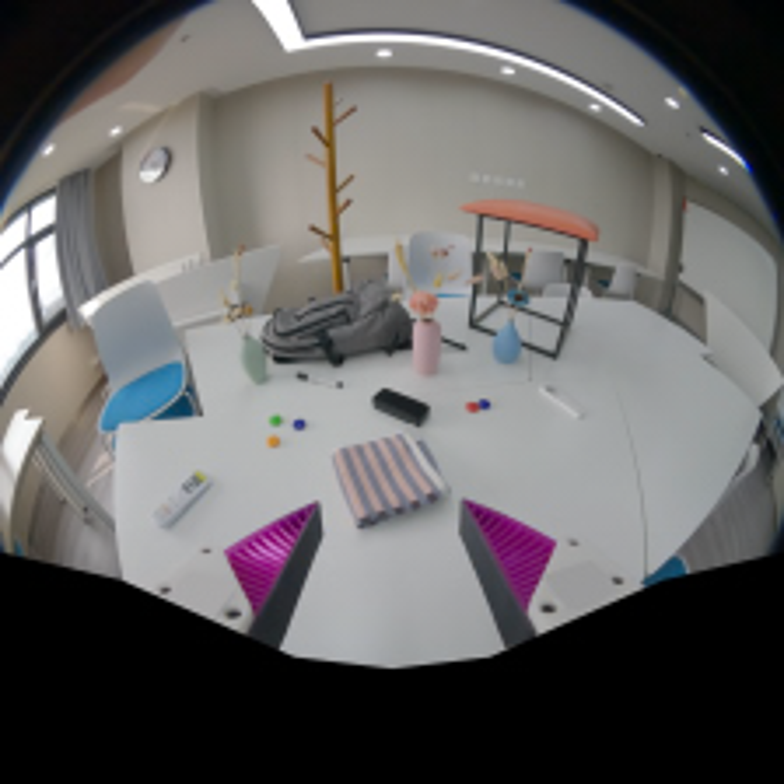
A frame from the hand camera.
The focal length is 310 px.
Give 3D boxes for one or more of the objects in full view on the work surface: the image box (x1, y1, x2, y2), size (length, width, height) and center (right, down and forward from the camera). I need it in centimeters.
1. white remote control: [154, 472, 210, 528]; [15.6, 5.1, 2.7]; [-42.7, 22.6, 48.5] cm

